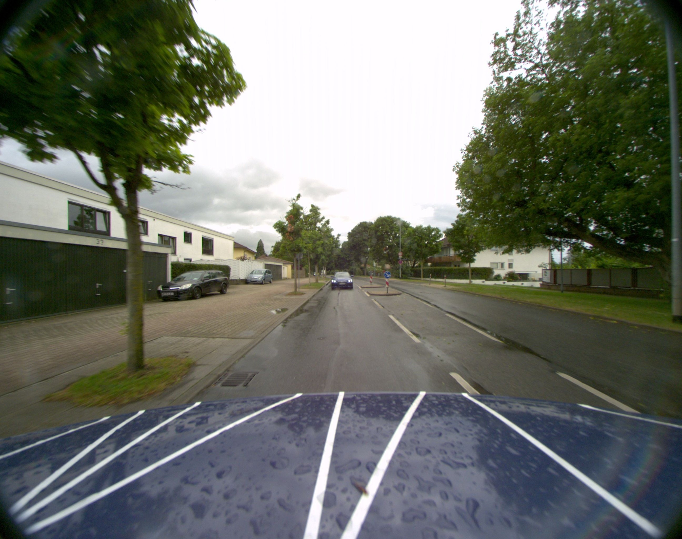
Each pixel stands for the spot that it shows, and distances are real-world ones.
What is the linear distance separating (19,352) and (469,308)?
41.4ft

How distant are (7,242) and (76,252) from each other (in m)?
1.91

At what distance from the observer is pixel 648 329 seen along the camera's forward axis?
19.2ft

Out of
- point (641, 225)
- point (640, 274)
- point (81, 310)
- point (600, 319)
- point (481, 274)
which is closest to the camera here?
point (600, 319)

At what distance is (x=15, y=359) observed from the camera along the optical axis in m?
4.30

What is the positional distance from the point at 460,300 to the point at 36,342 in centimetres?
1427

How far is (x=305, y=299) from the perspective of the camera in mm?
13658

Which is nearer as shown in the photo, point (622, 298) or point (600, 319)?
point (600, 319)

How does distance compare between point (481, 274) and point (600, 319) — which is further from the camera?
point (481, 274)

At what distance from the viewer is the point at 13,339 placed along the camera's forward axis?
17.7ft

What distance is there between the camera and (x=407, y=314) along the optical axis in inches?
357

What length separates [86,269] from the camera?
9.18 m

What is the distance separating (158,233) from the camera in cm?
2070

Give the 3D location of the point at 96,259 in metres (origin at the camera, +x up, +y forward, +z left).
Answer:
(0.50, 9.57, 9.82)

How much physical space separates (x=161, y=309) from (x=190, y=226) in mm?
18587

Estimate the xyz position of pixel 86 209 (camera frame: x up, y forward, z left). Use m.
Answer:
(4.45, 16.99, 18.13)

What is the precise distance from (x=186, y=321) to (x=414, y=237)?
30070 millimetres

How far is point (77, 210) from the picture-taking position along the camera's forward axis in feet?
56.4

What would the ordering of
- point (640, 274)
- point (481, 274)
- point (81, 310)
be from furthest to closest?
point (481, 274) > point (640, 274) > point (81, 310)

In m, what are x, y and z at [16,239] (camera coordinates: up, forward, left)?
(0.98, 7.13, 9.70)

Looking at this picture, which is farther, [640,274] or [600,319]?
[640,274]

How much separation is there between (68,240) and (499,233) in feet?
75.3

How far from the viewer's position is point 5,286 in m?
6.95
